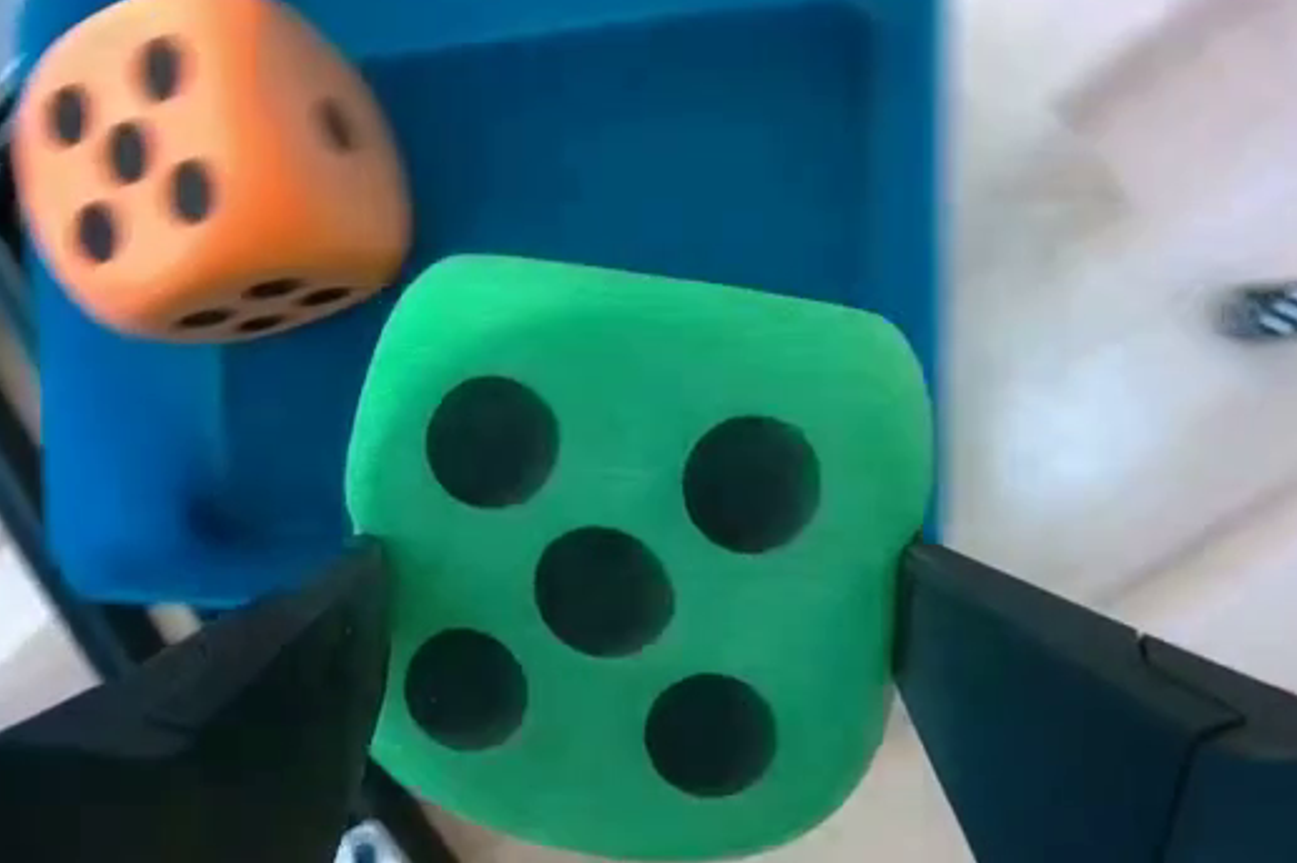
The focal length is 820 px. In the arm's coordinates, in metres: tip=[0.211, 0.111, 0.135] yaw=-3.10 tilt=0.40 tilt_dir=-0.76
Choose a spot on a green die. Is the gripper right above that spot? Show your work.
Green die: pixel (643, 452)
Going straight down, the gripper lands at: (644, 562)
Gap right in the picture ≈ 0.002 m
Gap up in the picture ≈ 0.016 m
Picture right, in the arm's axes = (cos(yaw), sin(yaw)) = (cos(-3.10), sin(-3.10)) = (-0.999, -0.042)
Picture up, in the arm's axes = (-sin(yaw), cos(yaw)) = (0.042, -0.999)
Move = gap right × picture right + gap up × picture up = 0.002 × (-0.999, -0.042) + 0.016 × (0.042, -0.999) = (-0.001, -0.016) m
New position = tip + move = (0.211, 0.111) + (-0.001, -0.016) = (0.210, 0.095) m
Distance to move = √((-0.001)² + (-0.016)²) = 0.016 m
Lined up (within 0.02 m)? 0.016 < 0.02, so yes
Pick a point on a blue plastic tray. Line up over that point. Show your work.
Blue plastic tray: pixel (666, 114)
Going straight down, the gripper lands at: (644, 562)
Gap right in the picture ≈ -0.024 m, after correcting for the viewing angle (in raw pixels, the point is right of the landing spot)
Gap up in the picture ≈ 0.105 m
Picture right, in the arm's axes = (cos(yaw), sin(yaw)) = (cos(-3.10), sin(-3.10)) = (-0.999, -0.042)
Picture up, in the arm's axes = (-sin(yaw), cos(yaw)) = (0.042, -0.999)
Move = gap right × picture right + gap up × picture up = -0.024 × (-0.999, -0.042) + 0.105 × (0.042, -0.999) = (0.028, -0.104) m
New position = tip + move = (0.211, 0.111) + (0.028, -0.104) = (0.239, 0.007) m
Distance to move = √(0.028² + (-0.104)²) = 0.108 m
Lined up already (within 0.02 m)? 0.108 ≥ 0.02, so no
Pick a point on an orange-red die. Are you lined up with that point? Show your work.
Orange-red die: pixel (214, 184)
Going straight down, the gripper lands at: (644, 562)
Gap right in the picture ≈ -0.123 m
Gap up in the picture ≈ 0.073 m
Picture right, in the arm's axes = (cos(yaw), sin(yaw)) = (cos(-3.10), sin(-3.10)) = (-0.999, -0.042)
Picture up, in the arm's axes = (-sin(yaw), cos(yaw)) = (0.042, -0.999)
Move = gap right × picture right + gap up × picture up = -0.123 × (-0.999, -0.042) + 0.073 × (0.042, -0.999) = (0.126, -0.068) m
New position = tip + move = (0.211, 0.111) + (0.126, -0.068) = (0.337, 0.043) m
Distance to move = √(0.126² + (-0.068)²) = 0.143 m
Lined up (within 0.02 m)? 0.143 ≥ 0.02, so no
